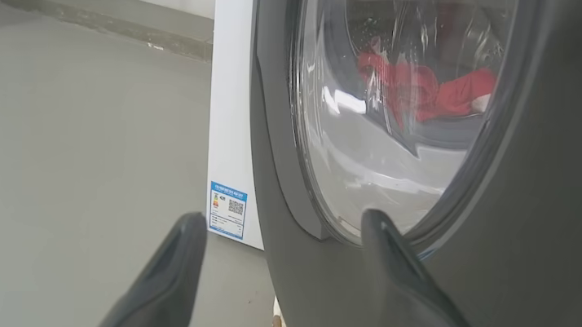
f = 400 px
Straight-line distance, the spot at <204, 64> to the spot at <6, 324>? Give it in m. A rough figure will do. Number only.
1.08
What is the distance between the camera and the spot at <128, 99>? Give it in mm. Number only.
1149
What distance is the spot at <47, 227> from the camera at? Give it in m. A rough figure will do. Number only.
0.70
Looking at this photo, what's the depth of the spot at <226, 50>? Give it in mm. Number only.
538
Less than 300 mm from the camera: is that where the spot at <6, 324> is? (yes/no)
No.
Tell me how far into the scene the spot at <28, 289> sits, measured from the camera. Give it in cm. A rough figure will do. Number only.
59
